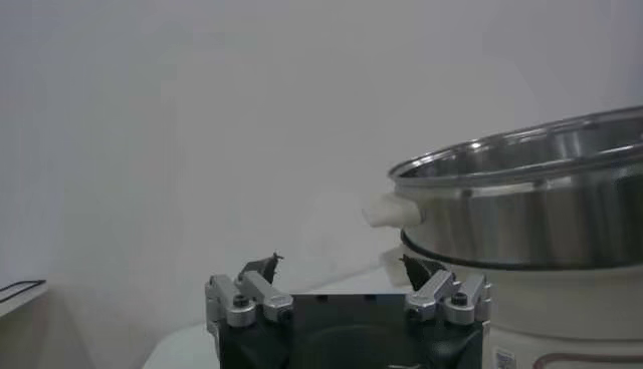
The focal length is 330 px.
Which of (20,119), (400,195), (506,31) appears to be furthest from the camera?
(506,31)

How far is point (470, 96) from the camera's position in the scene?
0.629 metres

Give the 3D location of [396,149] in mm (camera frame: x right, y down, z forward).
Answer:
(139, -68, 627)

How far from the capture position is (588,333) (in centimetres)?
20.5

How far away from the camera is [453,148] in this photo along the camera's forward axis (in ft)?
1.445

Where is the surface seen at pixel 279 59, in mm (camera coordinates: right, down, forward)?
(-74, -217, 566)

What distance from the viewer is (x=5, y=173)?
1.772 ft

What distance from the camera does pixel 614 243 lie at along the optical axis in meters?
0.187

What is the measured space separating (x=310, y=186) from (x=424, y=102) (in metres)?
0.264

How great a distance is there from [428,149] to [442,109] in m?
0.080

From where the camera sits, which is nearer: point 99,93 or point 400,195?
point 400,195

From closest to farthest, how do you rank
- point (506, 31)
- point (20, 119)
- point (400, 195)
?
point (400, 195), point (20, 119), point (506, 31)

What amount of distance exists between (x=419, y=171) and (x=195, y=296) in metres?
0.483

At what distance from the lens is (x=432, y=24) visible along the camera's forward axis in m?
0.596

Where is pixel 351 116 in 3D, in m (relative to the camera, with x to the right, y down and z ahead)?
(0.051, -0.126, 0.604)

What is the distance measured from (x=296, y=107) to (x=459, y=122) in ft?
1.029

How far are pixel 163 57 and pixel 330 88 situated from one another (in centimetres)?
28.2

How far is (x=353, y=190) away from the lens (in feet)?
2.068

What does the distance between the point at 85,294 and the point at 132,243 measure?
130mm

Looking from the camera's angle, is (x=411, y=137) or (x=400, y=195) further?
(x=411, y=137)

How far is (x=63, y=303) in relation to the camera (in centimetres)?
59.4

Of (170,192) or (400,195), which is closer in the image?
(400,195)

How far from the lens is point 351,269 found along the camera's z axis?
2.179 ft
